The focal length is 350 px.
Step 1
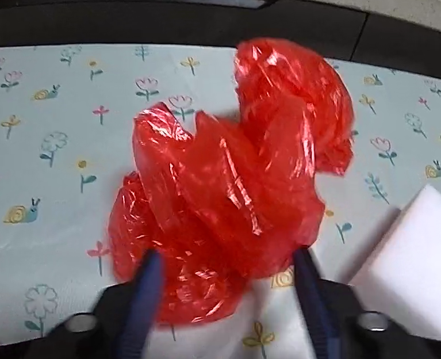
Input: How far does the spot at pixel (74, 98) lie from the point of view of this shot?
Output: 22.1 cm
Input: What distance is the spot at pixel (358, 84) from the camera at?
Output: 26.3 cm
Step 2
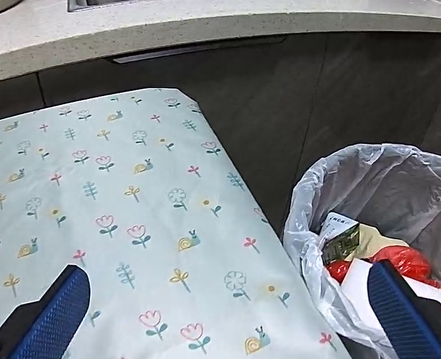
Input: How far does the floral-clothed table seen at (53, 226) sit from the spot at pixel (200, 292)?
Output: 14.2 cm
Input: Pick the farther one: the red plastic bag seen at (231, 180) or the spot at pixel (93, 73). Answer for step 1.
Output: The spot at pixel (93, 73)
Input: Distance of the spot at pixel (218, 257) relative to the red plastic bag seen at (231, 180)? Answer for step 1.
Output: 3.1 cm
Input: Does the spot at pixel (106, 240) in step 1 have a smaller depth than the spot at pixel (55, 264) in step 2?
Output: Yes
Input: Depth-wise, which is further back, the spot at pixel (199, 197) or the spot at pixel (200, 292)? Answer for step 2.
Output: The spot at pixel (199, 197)
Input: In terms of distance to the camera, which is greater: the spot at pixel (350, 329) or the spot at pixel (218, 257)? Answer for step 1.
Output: The spot at pixel (218, 257)
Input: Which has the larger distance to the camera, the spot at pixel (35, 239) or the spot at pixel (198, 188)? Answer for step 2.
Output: The spot at pixel (198, 188)
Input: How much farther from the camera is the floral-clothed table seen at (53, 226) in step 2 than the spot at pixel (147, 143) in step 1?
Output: 16.0 cm
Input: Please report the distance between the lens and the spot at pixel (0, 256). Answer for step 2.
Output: 25.7 cm
